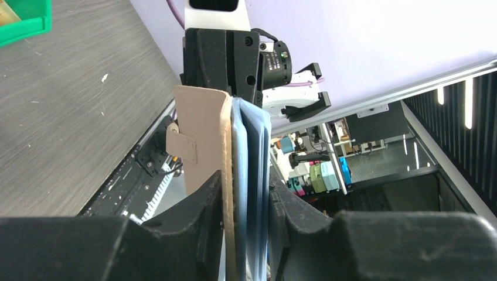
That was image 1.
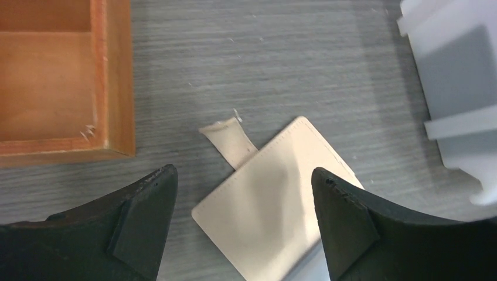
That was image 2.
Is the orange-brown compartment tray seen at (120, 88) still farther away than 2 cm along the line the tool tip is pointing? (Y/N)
Y
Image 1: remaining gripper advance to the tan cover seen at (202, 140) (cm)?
2.7 cm
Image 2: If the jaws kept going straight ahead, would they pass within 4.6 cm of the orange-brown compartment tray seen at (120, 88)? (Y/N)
N
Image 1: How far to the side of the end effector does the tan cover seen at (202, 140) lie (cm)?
2.8 cm to the left
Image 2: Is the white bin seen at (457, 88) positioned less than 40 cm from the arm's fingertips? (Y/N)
Y
